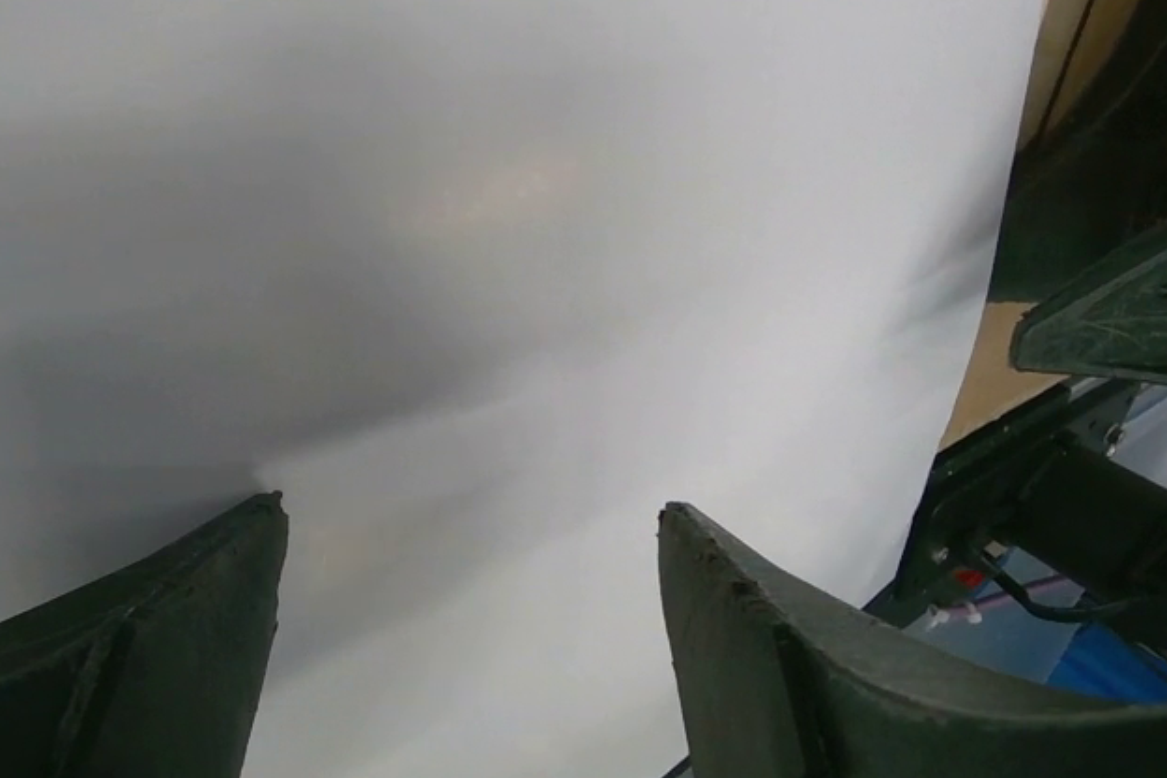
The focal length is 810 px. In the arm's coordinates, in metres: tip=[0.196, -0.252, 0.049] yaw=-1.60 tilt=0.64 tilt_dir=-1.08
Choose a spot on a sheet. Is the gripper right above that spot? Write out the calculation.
Sheet: pixel (446, 227)
Going straight down, the gripper lands at: (407, 445)
Offset right in the image ≈ 0.010 m
Offset up in the image ≈ 0.046 m
Image right, in the arm's axes = (cos(yaw), sin(yaw)) = (cos(-1.60), sin(-1.60)) = (-0.029, -1.000)
Image up, in the arm's axes = (-sin(yaw), cos(yaw)) = (1.000, -0.029)
Move = offset right × image right + offset up × image up = 0.010 × (-0.029, -1.000) + 0.046 × (1.000, -0.029) = (0.046, -0.011) m
Target = tip + move = (0.196, -0.252) + (0.046, -0.011) = (0.242, -0.263) m
Length of the move = √(0.046² + (-0.011)²) = 0.047 m
Lined up (within 0.02 m)? 0.047 ≥ 0.02, so no
